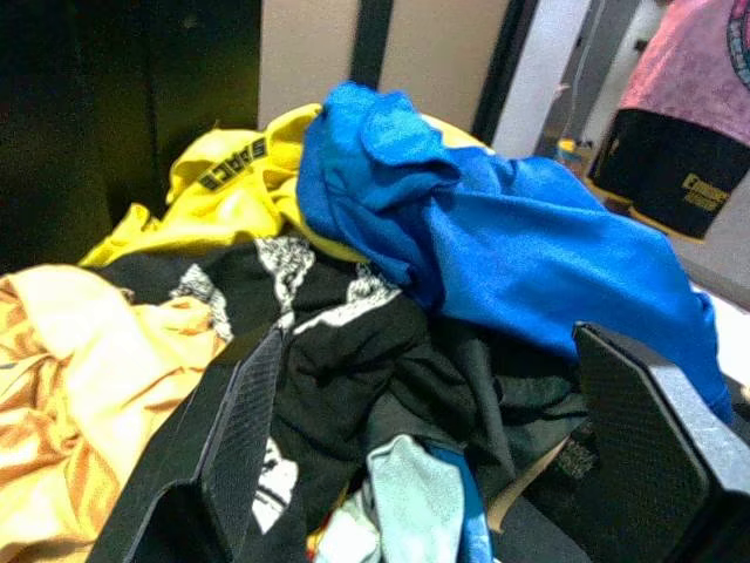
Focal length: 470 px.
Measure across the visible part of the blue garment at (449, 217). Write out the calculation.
Physical size ≈ 28.9 cm
Endpoints: (303, 151), (715, 337)
Size in the image = sqrt((715 - 303)^2 + (337 - 151)^2) = 452 px
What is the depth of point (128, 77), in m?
0.338
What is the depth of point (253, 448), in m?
0.086
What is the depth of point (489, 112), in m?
0.991
